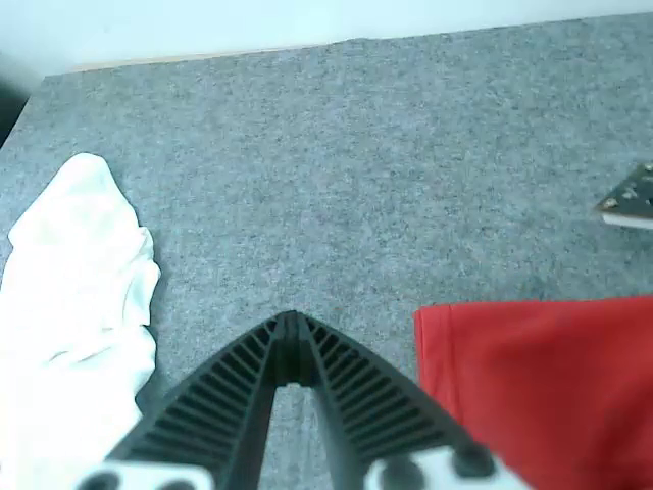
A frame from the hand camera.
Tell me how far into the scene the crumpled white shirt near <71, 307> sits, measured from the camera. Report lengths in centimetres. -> Around 34.3 cm.
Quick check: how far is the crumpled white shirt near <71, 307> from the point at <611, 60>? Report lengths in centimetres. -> I get 47.1 cm.
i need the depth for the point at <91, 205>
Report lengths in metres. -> It's roughly 0.400 m from the lens.
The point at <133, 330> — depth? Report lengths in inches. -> It's about 12.9 in away.
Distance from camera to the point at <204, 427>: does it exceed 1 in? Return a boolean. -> true
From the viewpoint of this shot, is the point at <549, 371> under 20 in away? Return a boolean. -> true
